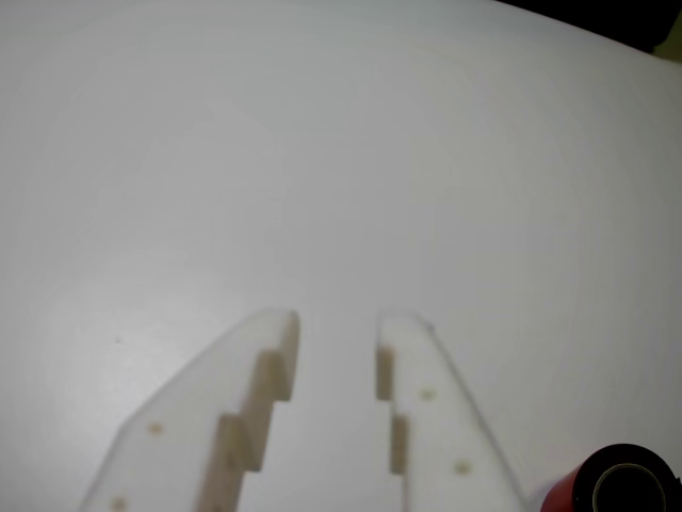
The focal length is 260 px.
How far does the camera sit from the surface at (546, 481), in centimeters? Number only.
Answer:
24
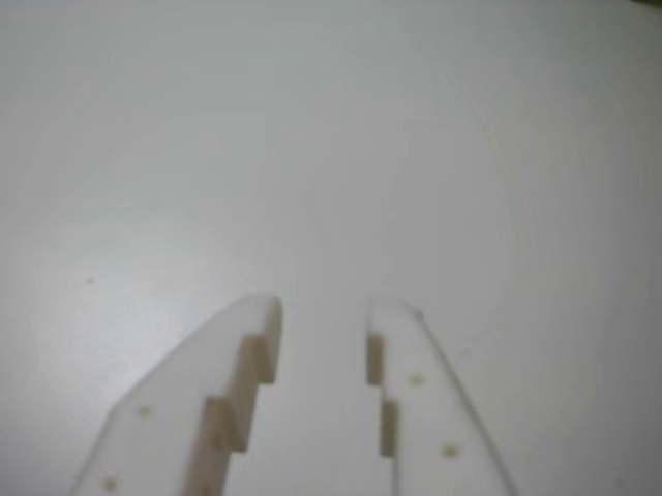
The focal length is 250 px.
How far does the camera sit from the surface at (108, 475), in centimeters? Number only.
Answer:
6
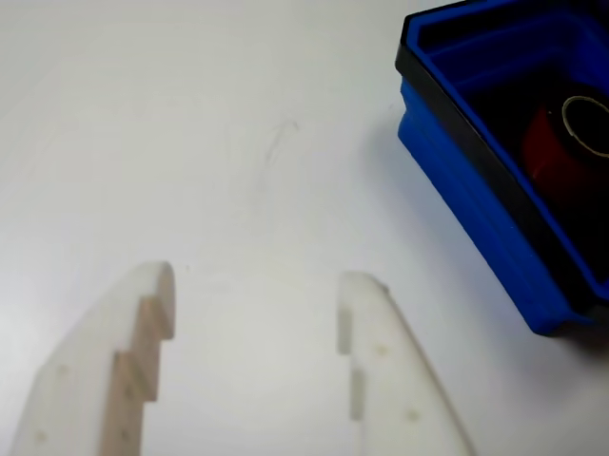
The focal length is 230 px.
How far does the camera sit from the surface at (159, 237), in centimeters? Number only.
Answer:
23
